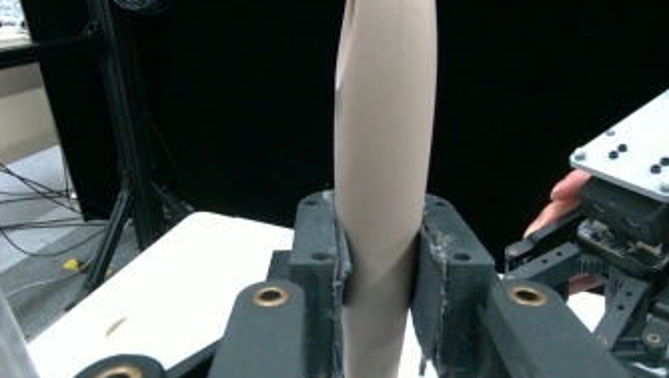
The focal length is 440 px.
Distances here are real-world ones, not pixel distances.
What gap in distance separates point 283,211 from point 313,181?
16.0cm

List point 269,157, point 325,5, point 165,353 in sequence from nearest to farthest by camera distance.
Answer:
point 165,353 < point 325,5 < point 269,157

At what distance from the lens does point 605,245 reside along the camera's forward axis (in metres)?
0.248

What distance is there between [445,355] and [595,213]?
0.690ft

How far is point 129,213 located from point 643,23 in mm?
1492

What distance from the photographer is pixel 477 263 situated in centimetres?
7.7

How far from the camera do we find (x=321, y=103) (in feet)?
3.972

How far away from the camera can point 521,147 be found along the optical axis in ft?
3.638

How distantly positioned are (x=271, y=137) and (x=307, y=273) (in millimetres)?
1247

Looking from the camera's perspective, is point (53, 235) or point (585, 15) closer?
point (585, 15)

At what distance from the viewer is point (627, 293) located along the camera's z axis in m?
0.231

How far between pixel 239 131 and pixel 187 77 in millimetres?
219

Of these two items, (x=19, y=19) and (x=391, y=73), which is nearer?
(x=391, y=73)

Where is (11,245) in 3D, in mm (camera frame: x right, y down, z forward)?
(-1164, 202, 1551)

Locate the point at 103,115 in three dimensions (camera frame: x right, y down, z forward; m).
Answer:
(-0.705, -0.226, 1.325)

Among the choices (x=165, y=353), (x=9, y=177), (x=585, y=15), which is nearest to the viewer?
(x=165, y=353)

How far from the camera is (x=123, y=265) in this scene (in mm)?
1504

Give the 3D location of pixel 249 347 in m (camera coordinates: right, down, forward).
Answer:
(-0.012, 0.021, 0.058)

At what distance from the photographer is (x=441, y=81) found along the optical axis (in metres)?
1.099

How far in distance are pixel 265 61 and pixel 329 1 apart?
0.789 feet

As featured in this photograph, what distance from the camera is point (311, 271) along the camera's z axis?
3.05 inches

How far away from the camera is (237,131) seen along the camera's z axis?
1.325 metres

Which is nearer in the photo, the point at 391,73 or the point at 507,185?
the point at 391,73
